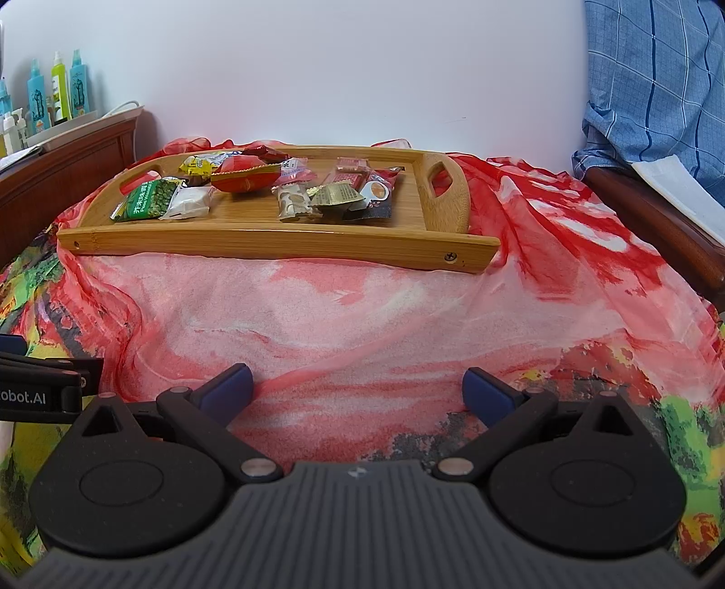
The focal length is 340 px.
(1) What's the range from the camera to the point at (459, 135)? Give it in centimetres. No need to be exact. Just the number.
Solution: 60
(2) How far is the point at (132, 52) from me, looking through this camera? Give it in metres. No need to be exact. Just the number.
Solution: 0.50
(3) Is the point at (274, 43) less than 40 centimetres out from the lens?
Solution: Nope
